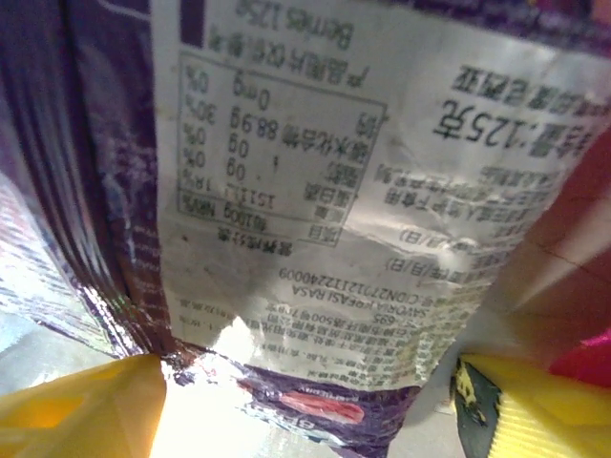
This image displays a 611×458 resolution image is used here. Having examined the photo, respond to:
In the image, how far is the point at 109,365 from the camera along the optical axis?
0.079m

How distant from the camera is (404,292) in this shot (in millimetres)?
50

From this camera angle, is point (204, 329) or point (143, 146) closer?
point (143, 146)

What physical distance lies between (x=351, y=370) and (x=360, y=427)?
2.8cm

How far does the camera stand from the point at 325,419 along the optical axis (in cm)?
8.2

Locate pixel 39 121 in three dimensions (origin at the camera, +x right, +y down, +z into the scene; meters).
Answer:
(-0.032, -0.013, 0.045)

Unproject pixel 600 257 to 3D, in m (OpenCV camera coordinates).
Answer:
(0.052, 0.005, 0.064)

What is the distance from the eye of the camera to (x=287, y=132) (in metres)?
0.039

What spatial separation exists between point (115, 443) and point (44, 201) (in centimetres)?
4.5

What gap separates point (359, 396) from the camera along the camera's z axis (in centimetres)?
6.9

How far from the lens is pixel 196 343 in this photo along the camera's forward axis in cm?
7.0

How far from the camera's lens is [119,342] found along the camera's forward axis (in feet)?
0.290

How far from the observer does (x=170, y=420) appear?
0.505ft

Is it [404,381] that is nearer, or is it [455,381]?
[404,381]

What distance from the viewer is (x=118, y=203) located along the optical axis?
0.169 ft

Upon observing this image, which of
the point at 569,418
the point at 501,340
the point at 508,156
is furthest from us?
the point at 501,340

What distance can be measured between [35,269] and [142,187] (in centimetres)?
3.9

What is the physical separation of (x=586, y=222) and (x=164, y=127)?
0.216 feet

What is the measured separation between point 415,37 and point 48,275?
73mm

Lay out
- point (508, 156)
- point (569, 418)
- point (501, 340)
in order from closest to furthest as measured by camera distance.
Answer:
point (508, 156) → point (569, 418) → point (501, 340)

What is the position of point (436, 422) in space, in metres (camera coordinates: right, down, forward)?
(0.037, 0.053, 0.102)

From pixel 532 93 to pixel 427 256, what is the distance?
2.1 centimetres
